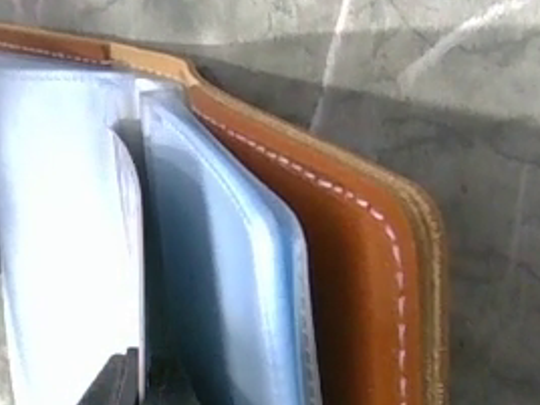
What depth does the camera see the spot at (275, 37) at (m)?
0.131 m.
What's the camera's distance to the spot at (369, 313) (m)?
Looks like 0.108 m.
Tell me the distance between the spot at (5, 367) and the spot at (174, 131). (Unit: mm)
Estimated: 148 mm.
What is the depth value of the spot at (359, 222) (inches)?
4.2 in.
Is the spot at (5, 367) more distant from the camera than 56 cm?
No.
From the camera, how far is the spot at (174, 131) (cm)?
Roughly 13.2 cm.
